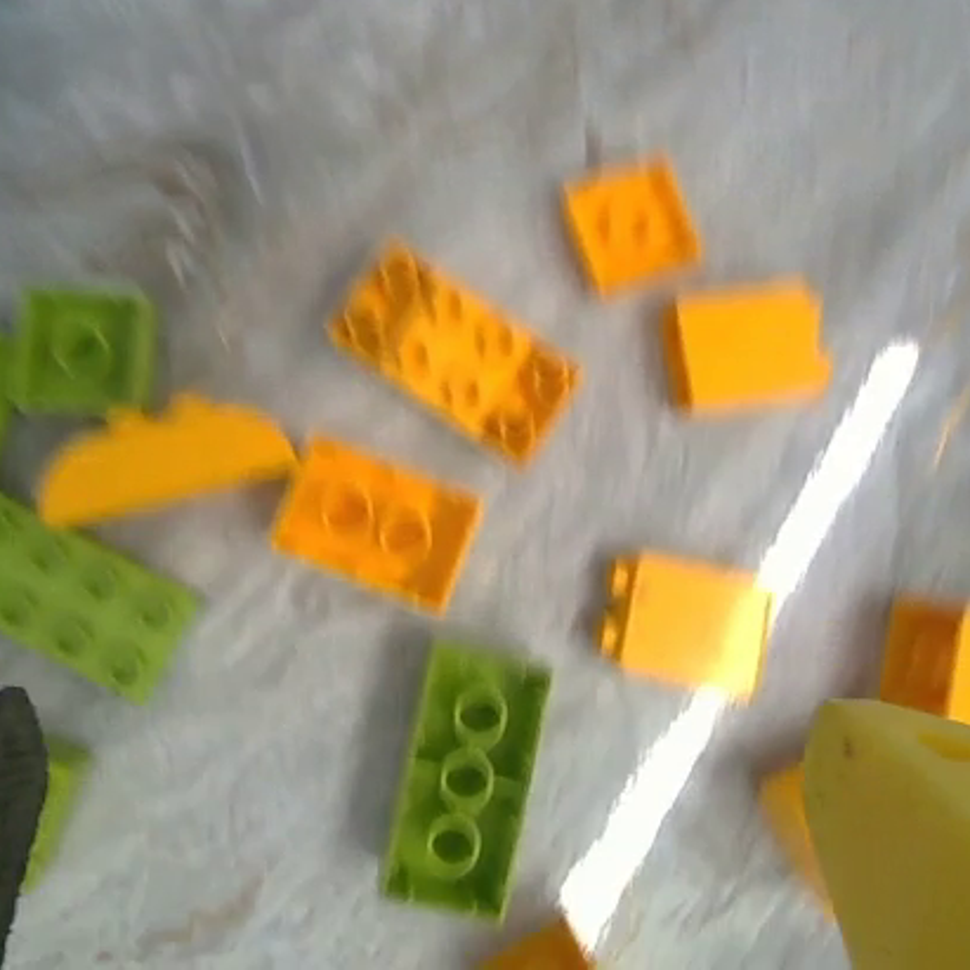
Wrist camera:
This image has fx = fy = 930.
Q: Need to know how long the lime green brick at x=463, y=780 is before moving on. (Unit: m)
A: 0.065 m.
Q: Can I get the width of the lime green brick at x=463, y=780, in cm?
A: 3.2 cm.
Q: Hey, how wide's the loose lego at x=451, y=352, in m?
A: 0.032 m.
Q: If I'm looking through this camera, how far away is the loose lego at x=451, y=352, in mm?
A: 246 mm.
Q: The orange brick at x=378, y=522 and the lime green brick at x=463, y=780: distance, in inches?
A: 2.7 in.
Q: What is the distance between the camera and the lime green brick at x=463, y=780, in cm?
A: 23.4 cm.
